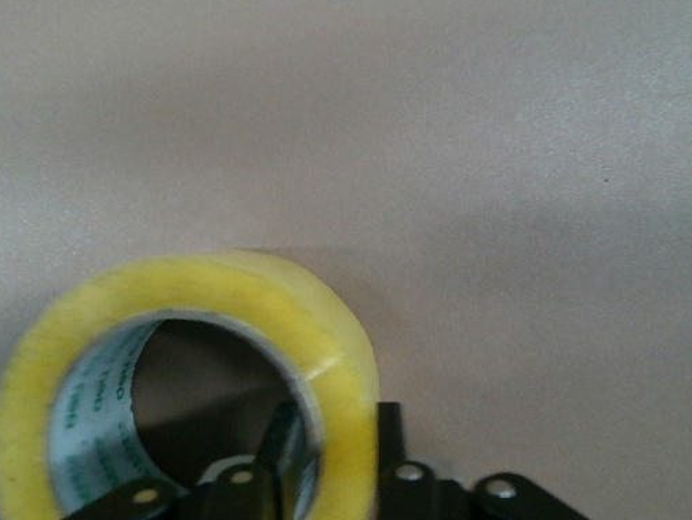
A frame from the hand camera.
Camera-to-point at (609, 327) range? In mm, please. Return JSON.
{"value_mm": 189}
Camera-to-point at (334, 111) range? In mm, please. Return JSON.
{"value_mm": 193}
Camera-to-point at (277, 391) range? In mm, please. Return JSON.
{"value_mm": 198}
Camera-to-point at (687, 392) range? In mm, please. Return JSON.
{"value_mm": 187}
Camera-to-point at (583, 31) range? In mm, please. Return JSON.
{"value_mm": 184}
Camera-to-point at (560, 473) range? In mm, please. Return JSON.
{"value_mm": 192}
